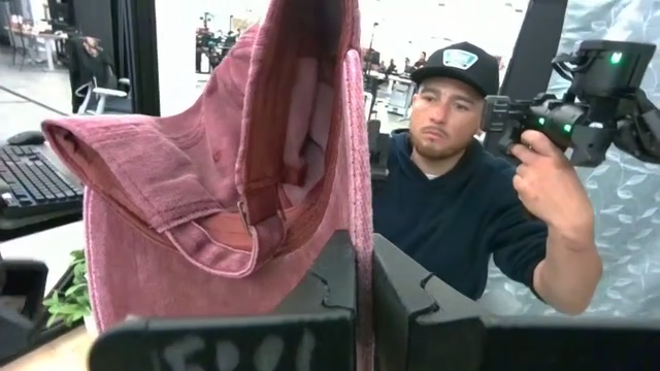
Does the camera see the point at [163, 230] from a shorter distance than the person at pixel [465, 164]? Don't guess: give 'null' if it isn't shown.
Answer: Yep
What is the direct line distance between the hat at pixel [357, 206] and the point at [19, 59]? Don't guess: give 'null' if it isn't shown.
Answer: About 192.5in
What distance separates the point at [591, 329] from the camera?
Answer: About 1.4in
